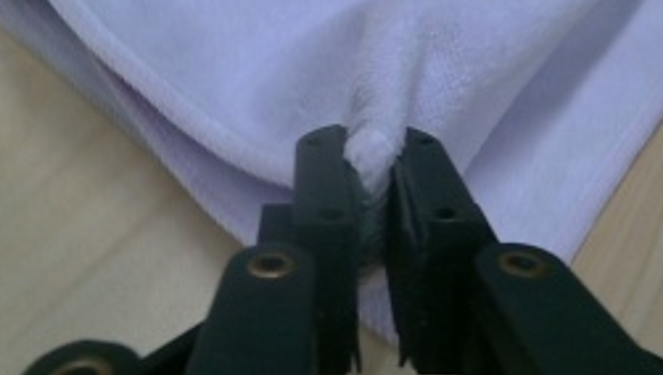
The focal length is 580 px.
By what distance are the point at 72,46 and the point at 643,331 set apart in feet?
0.569

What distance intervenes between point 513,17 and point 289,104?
0.067 meters

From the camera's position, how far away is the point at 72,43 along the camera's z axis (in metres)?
0.156

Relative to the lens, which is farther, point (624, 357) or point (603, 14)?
point (603, 14)

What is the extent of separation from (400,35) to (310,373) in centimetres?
8.8

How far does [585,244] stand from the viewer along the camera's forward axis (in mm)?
170

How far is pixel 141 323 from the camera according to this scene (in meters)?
0.140

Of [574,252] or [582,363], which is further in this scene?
[574,252]

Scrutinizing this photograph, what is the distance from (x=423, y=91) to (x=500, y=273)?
0.224 ft

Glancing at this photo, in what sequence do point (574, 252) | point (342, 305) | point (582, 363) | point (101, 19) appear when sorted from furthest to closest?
1. point (574, 252)
2. point (101, 19)
3. point (342, 305)
4. point (582, 363)

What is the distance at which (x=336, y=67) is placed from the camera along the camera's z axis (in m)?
0.169

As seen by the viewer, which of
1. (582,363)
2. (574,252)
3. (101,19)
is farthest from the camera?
(574,252)

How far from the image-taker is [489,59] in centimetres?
14.6

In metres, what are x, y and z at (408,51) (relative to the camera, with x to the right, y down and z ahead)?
(0.017, -0.030, 0.124)

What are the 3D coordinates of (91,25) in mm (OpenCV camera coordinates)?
(-53, -36, 122)

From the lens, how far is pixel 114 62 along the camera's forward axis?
122 mm

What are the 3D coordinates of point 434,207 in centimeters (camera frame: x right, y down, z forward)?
(1.4, 0.3, 8.1)

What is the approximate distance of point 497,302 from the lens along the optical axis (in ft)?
0.212

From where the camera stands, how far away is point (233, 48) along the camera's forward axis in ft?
0.555

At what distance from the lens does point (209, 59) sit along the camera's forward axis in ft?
0.537

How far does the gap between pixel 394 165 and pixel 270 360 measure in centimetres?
4.7

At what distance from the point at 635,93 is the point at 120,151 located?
0.551ft

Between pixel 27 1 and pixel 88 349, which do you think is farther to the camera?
pixel 27 1
